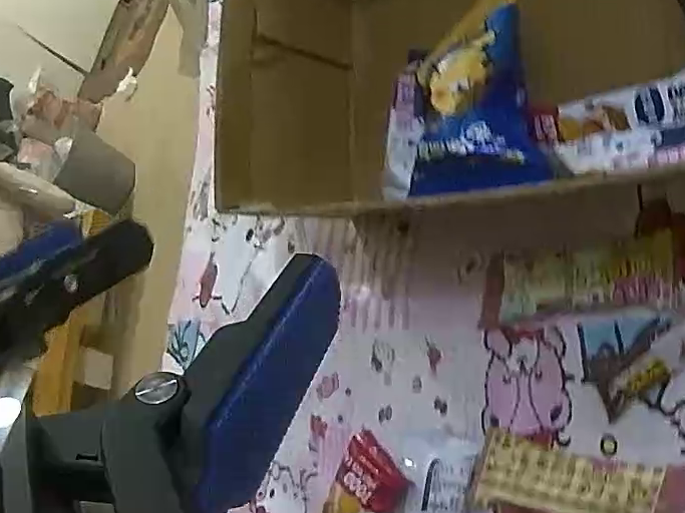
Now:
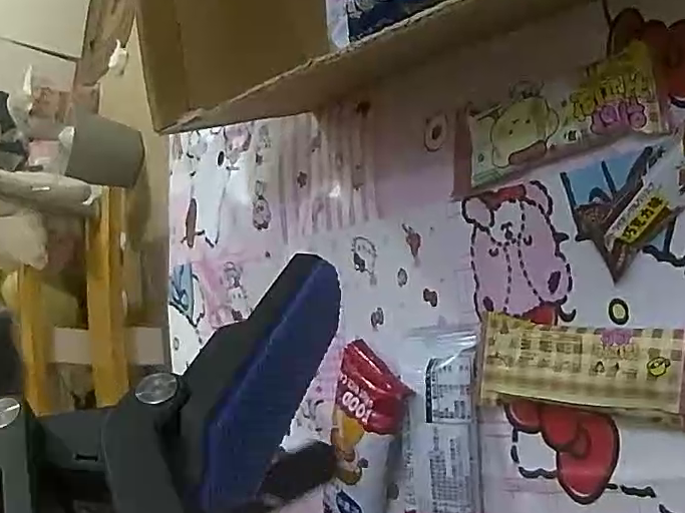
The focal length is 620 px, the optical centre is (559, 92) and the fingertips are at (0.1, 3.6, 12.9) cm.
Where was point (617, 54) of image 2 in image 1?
[644, 236]
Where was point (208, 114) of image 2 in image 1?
[273, 210]
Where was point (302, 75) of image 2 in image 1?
[368, 205]
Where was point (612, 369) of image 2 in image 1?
[598, 491]
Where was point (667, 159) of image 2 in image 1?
[673, 332]
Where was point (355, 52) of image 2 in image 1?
[426, 202]
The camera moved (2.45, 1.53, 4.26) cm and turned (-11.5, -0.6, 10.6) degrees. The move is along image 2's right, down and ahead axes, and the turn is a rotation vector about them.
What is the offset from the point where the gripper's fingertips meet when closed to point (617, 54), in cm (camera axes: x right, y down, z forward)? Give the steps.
Match in image 1: (644, 236)
Lens distortion: small
With the camera's turn undone = (644, 236) rotated by (11.5, 0.6, -10.6) degrees = (662, 92)
Parallax in x = 662 - 617 = 45 px
Pixels from centre = 662 - 559 = 103 px
Depth = (focal length * move right - pixels from centre * move ahead) / parallax = (620 * 2.45 - 103 * 4.26) / 45 = (1519 - 438.78) / 45 = 1080.22 / 45 = 24.0 cm
Right of the camera = (x - centre x) * depth / focal length = (617 - 559) * 24.0 / 620 = 2.2 cm
Down from the camera = (y - centre y) * depth / focal length = (54 - 92) * 24.0 / 620 = -1.5 cm
Offset = (right, down, depth) - fingertips = (2.2, -1.5, 24.0) - (0.1, 3.6, 12.9) = (2.1, -5.1, 11.1) cm
Between the fingers? no
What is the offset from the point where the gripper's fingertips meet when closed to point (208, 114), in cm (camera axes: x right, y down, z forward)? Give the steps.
Match in image 1: (273, 210)
Lens distortion: too large to triangulate
Estimated depth: about 22.1 cm
Right of the camera: about -14.2 cm
Down from the camera: about 0.9 cm
Offset = (right, down, depth) - fingertips = (-14.2, 0.9, 22.1) - (0.1, 3.6, 12.9) = (-14.3, -2.7, 9.2) cm
Between the fingers? no
